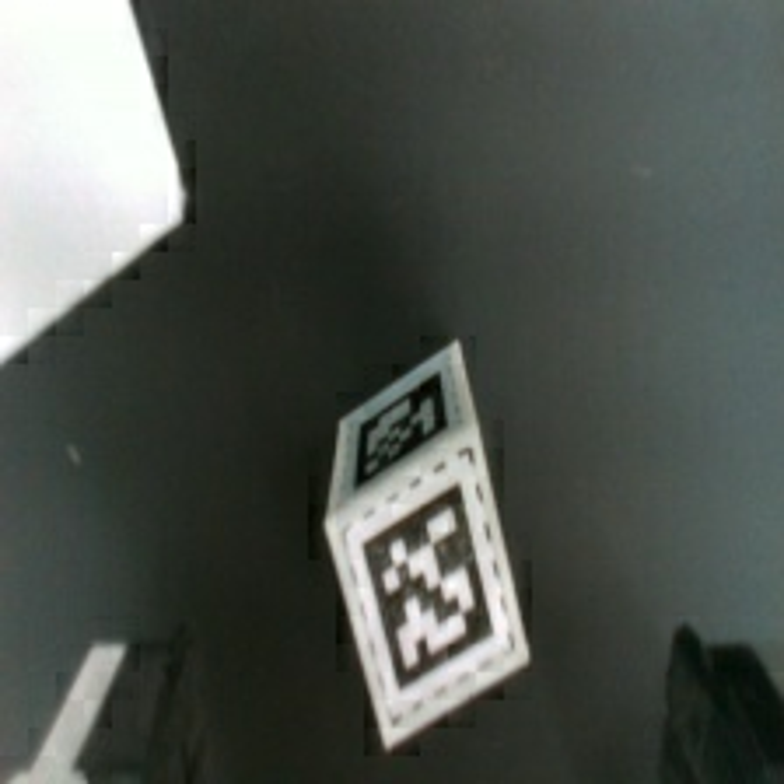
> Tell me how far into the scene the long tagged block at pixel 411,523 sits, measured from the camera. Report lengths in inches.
Estimated at 4.1 in.
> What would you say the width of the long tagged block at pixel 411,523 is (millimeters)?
Looks like 31 mm.
